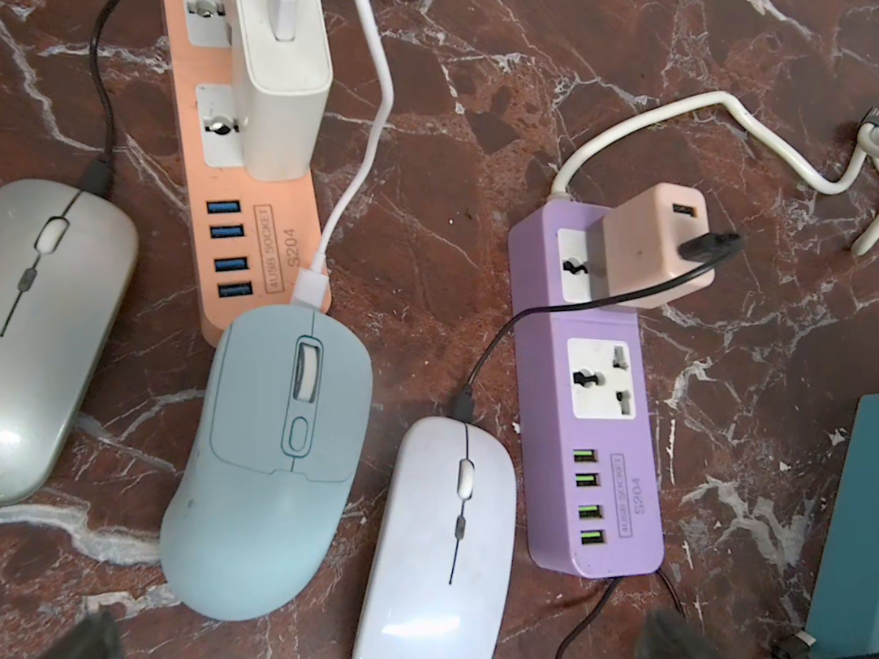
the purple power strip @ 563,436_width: 5.7 centimetres.
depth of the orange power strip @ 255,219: 21.4 centimetres.
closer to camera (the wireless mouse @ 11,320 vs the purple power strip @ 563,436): The wireless mouse.
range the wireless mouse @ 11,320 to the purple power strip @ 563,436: 21.5 centimetres.
